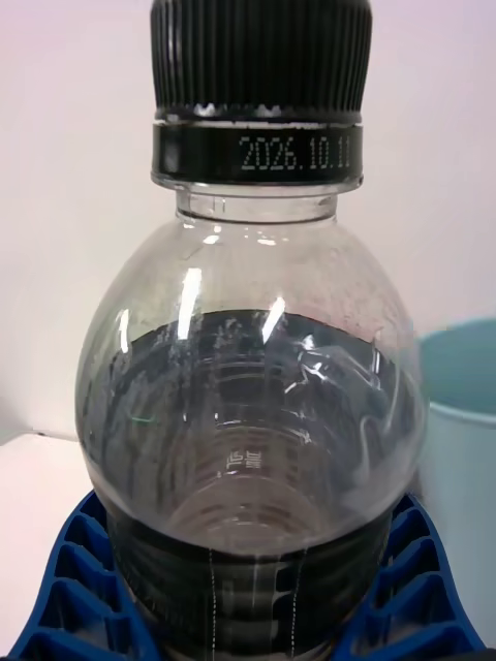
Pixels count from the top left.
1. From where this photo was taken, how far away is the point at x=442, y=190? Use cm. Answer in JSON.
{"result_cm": 34.0}
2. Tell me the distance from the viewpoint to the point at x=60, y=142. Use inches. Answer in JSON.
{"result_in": 21.7}
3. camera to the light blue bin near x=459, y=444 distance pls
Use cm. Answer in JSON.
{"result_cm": 24.1}
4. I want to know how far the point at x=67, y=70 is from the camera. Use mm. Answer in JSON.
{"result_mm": 497}
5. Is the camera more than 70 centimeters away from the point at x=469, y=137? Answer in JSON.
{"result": false}
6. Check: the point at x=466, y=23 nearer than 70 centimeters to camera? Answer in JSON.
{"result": true}
